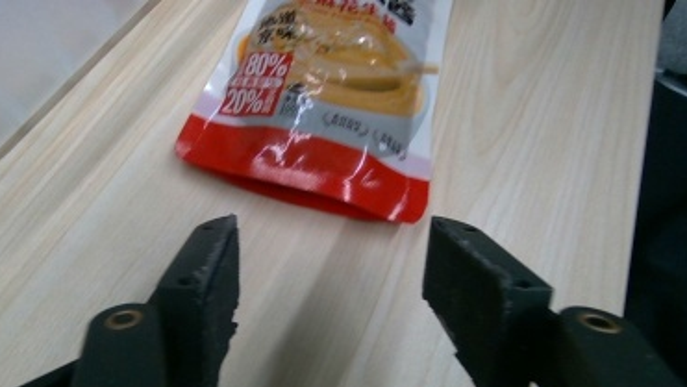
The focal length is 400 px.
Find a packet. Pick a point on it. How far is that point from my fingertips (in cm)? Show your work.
Where the fingertips would meet: at (334, 245), depth ≈ 11.2 cm
Packet: at (308, 124), depth ≈ 13.7 cm
Forward = object depth − fingertip depth = 13.7 − 11.2 = 2.5 cm
Right of the fingertips ≈ -0.7 cm
Down from the fingertips ≈ -4.0 cm
Straight-line distance = √(forward² + right² + down²) = √(2.5² + (-0.7)² + (-4.0)²) = 4.8 cm
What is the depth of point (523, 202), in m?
0.16
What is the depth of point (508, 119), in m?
0.17
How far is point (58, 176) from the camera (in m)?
0.14
